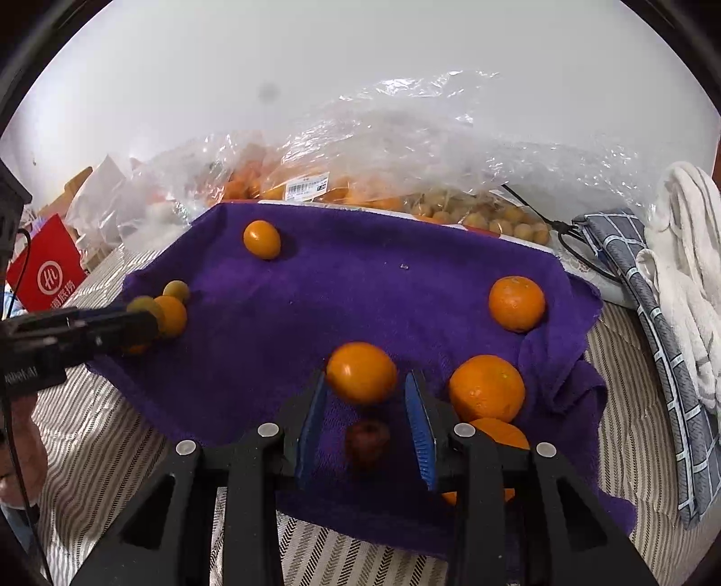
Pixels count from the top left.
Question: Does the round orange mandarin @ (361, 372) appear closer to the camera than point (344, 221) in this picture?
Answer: Yes.

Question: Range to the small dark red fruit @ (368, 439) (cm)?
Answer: Depth: 11.0 cm.

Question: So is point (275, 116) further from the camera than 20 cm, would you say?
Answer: Yes.

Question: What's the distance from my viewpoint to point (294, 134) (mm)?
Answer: It's 309 mm away.

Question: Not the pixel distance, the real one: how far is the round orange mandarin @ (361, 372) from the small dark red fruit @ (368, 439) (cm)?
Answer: The distance is about 3.0 cm.

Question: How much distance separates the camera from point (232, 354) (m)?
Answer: Maybe 0.164 m.

